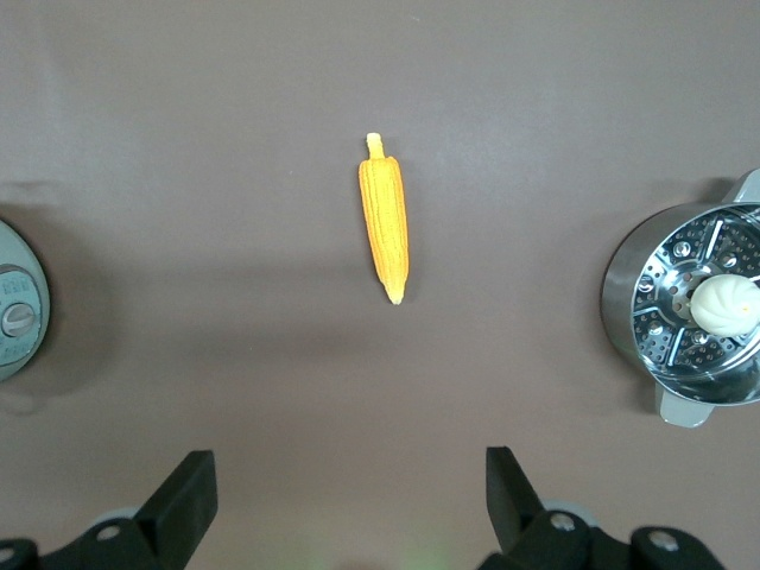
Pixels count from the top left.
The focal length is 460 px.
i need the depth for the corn 53.0 cm
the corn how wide 4.6 cm
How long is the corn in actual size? 20.7 cm
